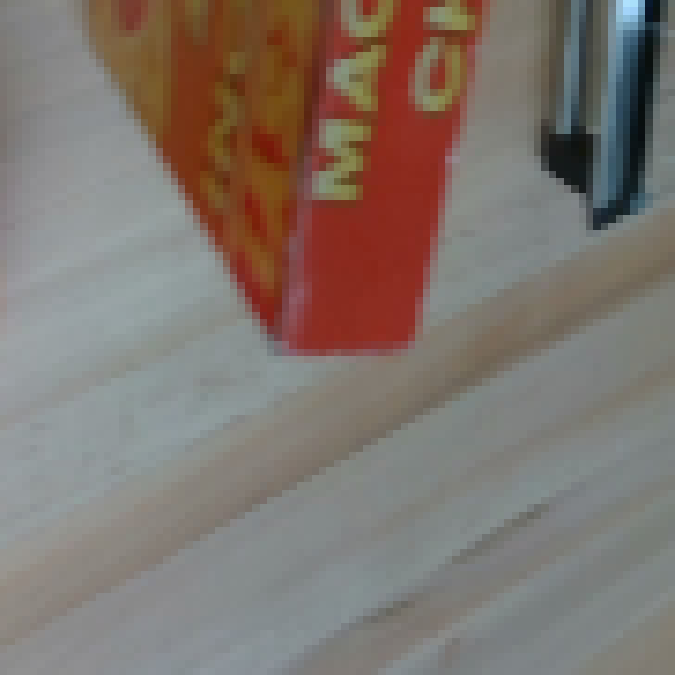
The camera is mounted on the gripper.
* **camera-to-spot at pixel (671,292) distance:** 0.505 metres
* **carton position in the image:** (300,48)
